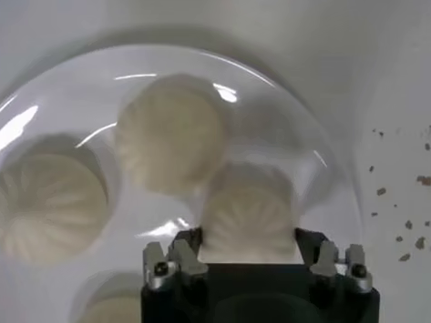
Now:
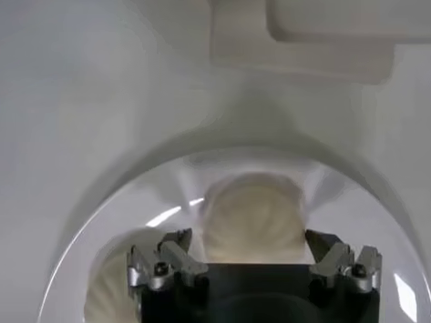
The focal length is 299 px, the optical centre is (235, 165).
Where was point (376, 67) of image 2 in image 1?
out of view
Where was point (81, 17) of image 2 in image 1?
out of view
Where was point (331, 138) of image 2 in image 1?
[260, 49]
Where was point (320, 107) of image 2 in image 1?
[249, 15]
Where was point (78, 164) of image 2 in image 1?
out of view
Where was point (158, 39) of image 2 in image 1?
out of view
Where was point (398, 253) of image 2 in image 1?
[324, 164]
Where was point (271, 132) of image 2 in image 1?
[197, 41]
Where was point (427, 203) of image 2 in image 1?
[362, 119]
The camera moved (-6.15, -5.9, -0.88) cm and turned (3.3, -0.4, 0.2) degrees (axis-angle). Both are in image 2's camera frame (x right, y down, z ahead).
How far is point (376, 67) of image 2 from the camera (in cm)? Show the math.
Match in image 1: out of view, so can't triangulate
Depth by eye ≈ 26.3 cm
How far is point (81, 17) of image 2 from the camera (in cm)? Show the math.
Match in image 1: out of view, so can't triangulate
Depth by eye ≈ 24.9 cm
